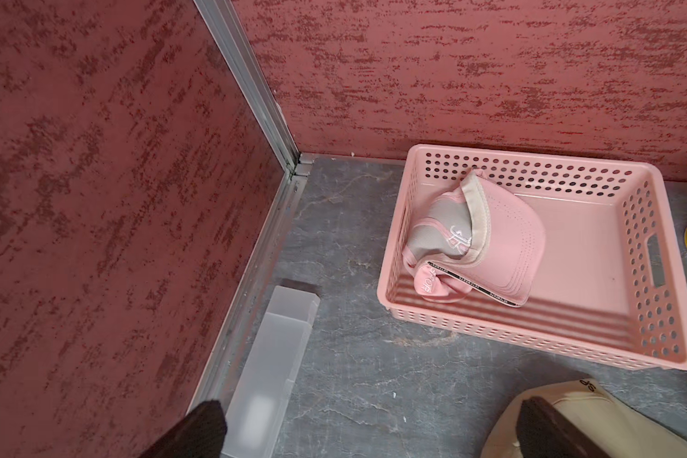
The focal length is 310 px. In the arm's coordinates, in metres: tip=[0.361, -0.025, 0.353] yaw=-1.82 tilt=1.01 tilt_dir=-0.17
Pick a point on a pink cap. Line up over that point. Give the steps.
Pink cap: at (481, 247)
Going straight down, the gripper lands at: (405, 428)
Gap right in the image ≈ 0.128 m
Gap up in the image ≈ 0.218 m
Image right, in the arm's axes = (cos(yaw), sin(yaw)) = (cos(-1.82), sin(-1.82)) = (-0.247, -0.969)
Image up, in the arm's axes = (-sin(yaw), cos(yaw)) = (0.969, -0.247)
Move = gap right · image right + gap up · image up = 0.128 · (-0.247, -0.969) + 0.218 · (0.969, -0.247) = (0.180, -0.178) m
Target = tip + move = (0.361, -0.025) + (0.180, -0.178) = (0.541, -0.203) m
Distance to move = √(0.180² + (-0.178)²) = 0.253 m
Lined up already (within 0.02 m)? 0.253 ≥ 0.02, so no
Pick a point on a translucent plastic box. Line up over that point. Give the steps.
Translucent plastic box: at (269, 374)
Going straight down, the gripper lands at: (405, 428)
Gap right in the image ≈ -0.177 m
Gap up in the image ≈ 0.059 m
Image right, in the arm's axes = (cos(yaw), sin(yaw)) = (cos(-1.82), sin(-1.82)) = (-0.247, -0.969)
Image up, in the arm's axes = (-sin(yaw), cos(yaw)) = (0.969, -0.247)
Move = gap right · image right + gap up · image up = -0.177 · (-0.247, -0.969) + 0.059 · (0.969, -0.247) = (0.101, 0.157) m
Target = tip + move = (0.361, -0.025) + (0.101, 0.157) = (0.462, 0.132) m
Distance to move = √(0.101² + 0.157²) = 0.187 m
Lined up already (within 0.02 m)? 0.187 ≥ 0.02, so no
